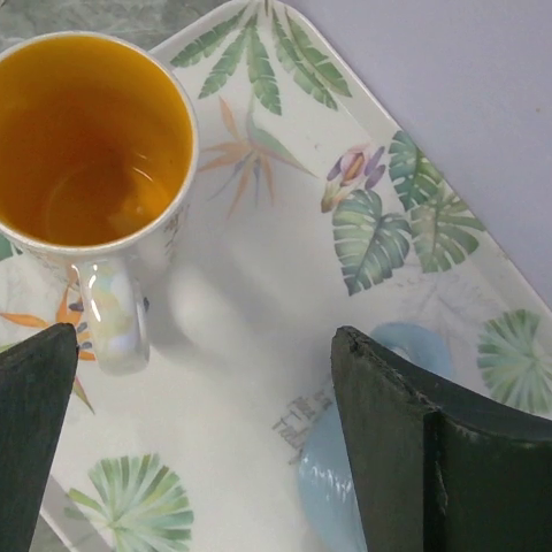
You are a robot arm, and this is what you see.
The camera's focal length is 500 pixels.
> fingertips—the tan mug distance? Tell me briefly.
About 0.152 m straight-line.
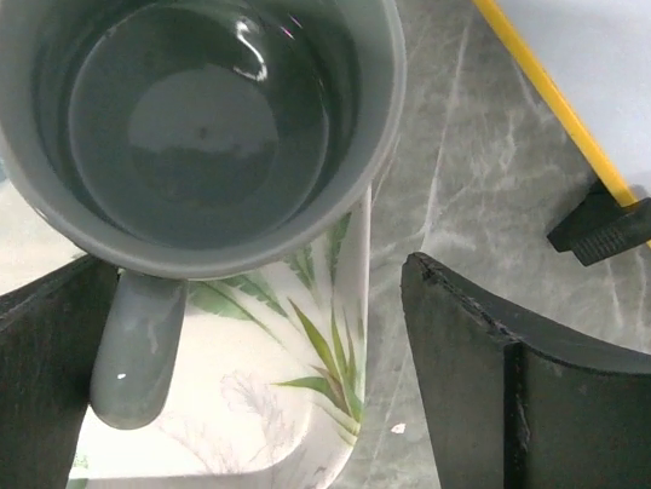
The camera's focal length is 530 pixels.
> fingertips—the grey-green mug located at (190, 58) distance? Tell me briefly.
About 0.059 m straight-line.
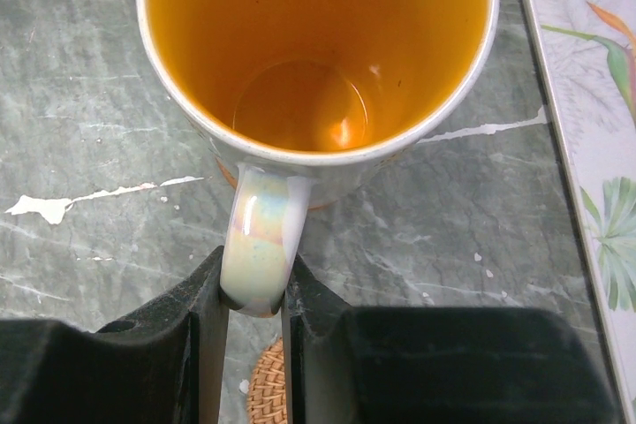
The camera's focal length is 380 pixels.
> fingertips—the tan mug distance? Tell me briefly.
About 0.098 m straight-line.
